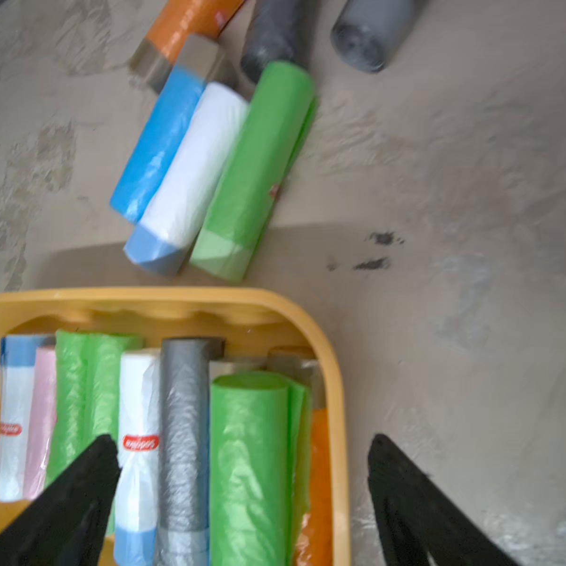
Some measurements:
Query: Right or left: which direction should I push the blue roll @ (176, 104) to close its gap with the photo's centre line?
Result: right
Query: Sweeping across the image from its left edge, which of the green roll @ (283, 104) or the white roll @ (170, 225) would the gripper draw level with first?
Result: the white roll
Query: After a horizontal flip (left swapped with right), which half of the image would the blue roll @ (176, 104) be in, left or right?
Result: right
Query: Cropping in from just one edge, from which edge, top or bottom, would the white roll @ (170, 225) survive longer than the plain grey roll @ (182, 529)?
Result: bottom
Query: Suppose a toss meant for the green roll @ (283, 104) hit the white roll @ (170, 225) instead. Did it go wide to the right or left of the target, as seen by the camera?
Result: left
